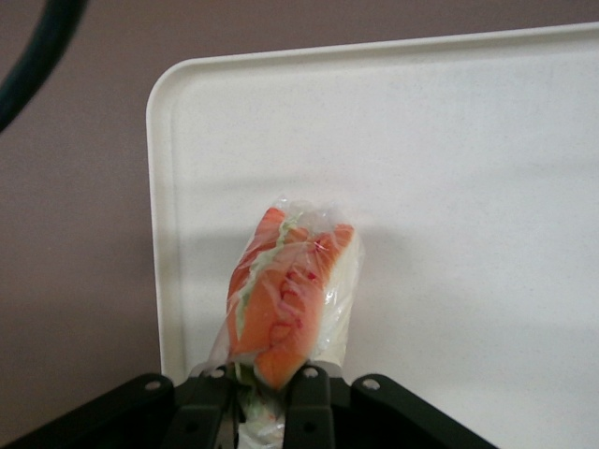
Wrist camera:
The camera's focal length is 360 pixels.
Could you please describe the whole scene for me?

A black gripper is at the bottom of the view, with an orange and white item in clear plastic wrap at its jaws. Behind it is a cream-coloured tray with a rounded corner, resting on a brownish surface. Part of a dark, curved object shows at the upper left.

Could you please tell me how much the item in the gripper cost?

I'm sorry, but I can't tell its price from the photo.

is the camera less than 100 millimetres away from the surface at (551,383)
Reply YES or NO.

NO

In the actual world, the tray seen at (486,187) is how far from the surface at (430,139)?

approx. 41 millimetres

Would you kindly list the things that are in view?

I can see a black gripper, an orange and white item in clear wrap, a cream tray, a brownish surface and part of a dark curved object.

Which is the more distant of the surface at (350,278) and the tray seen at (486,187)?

the tray seen at (486,187)

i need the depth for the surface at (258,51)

approx. 222 millimetres

